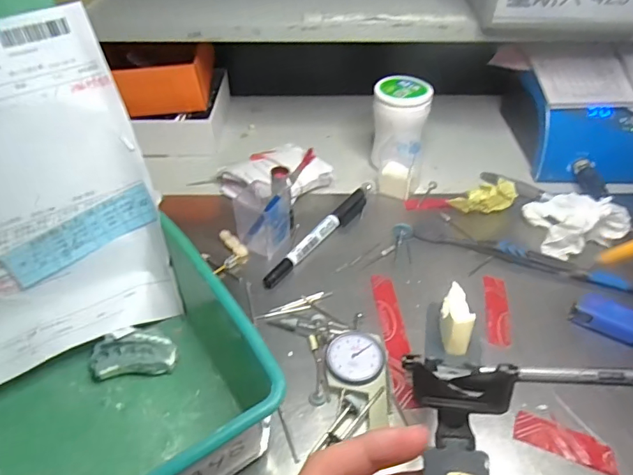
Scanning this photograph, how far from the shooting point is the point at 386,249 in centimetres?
39.5

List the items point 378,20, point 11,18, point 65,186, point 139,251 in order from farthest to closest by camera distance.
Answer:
point 378,20
point 139,251
point 65,186
point 11,18

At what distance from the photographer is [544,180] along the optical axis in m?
0.48

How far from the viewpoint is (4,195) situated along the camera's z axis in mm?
286

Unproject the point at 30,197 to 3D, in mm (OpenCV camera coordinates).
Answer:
(-177, -25, 293)

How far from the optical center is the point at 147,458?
26.8cm

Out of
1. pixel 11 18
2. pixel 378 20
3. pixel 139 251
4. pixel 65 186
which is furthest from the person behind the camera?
pixel 378 20

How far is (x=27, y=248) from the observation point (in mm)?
297

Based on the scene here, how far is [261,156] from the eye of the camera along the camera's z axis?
47.4 centimetres

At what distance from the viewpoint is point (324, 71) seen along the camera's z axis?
634mm

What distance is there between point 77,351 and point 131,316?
0.04 meters

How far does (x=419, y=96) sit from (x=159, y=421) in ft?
1.12

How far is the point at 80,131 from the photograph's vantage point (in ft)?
0.98

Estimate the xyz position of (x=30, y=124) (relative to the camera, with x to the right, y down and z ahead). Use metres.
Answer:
(-0.171, -0.068, 0.284)

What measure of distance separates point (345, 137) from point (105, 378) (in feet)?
1.18

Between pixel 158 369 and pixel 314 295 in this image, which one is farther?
pixel 314 295

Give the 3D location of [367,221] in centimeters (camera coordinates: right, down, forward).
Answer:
(4.6, -1.5, 42.7)

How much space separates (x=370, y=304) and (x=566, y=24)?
291 mm

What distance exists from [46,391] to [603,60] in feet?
1.86

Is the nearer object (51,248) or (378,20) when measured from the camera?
(51,248)

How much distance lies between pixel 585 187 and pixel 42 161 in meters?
0.45

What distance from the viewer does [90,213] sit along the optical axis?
1.029 feet
